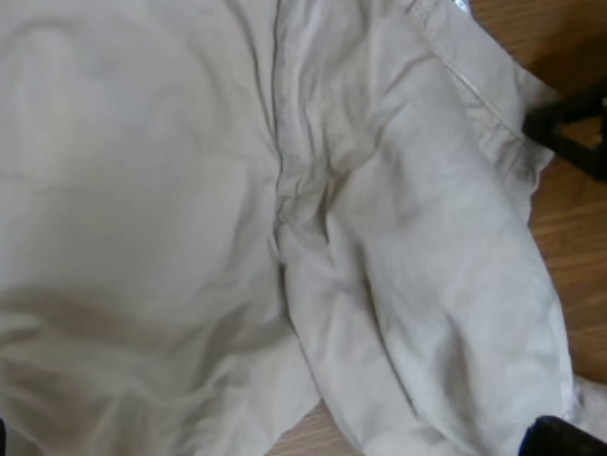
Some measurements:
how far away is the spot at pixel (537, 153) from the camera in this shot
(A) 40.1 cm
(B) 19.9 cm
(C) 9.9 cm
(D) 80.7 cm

(A) 40.1 cm

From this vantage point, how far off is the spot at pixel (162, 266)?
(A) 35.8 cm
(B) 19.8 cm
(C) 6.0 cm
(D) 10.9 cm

(A) 35.8 cm

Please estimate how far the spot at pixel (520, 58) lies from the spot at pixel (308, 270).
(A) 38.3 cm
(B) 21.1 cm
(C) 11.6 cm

(B) 21.1 cm

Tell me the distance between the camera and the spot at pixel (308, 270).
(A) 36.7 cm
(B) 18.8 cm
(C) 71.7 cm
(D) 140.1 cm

(A) 36.7 cm

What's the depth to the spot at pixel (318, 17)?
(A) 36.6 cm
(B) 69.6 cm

(A) 36.6 cm

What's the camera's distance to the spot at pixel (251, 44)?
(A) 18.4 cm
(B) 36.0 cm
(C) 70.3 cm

(B) 36.0 cm

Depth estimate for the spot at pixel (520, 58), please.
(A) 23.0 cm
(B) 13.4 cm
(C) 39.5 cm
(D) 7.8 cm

(C) 39.5 cm

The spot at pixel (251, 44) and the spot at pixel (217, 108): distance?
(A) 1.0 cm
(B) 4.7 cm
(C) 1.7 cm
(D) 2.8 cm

(B) 4.7 cm

